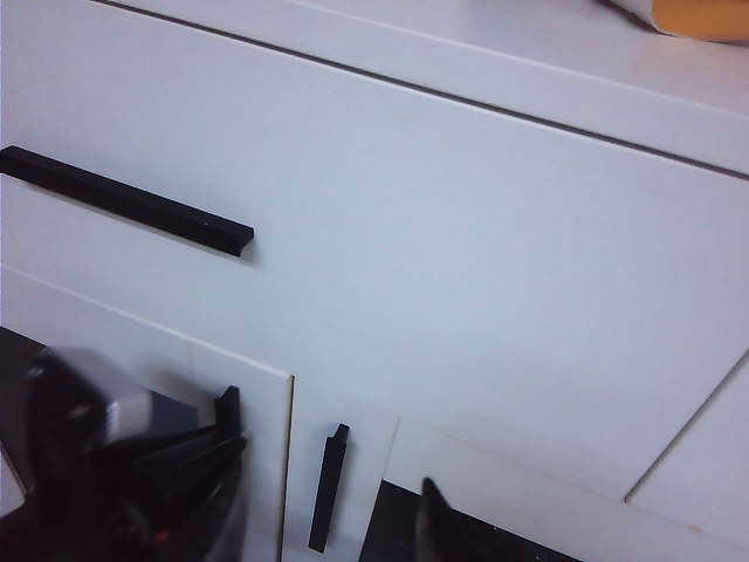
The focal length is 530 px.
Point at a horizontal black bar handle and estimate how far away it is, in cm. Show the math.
Position in the image: (123, 199)
Opposite edges: (119, 214), (129, 185)
Span in pixels = √((129 − 119)² + (214 − 185)²) = 31 px
Physical span ≈ 1.6 cm
Depth = focal length × physical span ÷ span in pixels = 530 × 1.6 ÷ 31 = 27.4 cm
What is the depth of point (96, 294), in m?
0.343
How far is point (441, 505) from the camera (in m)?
0.088
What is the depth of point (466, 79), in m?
0.194
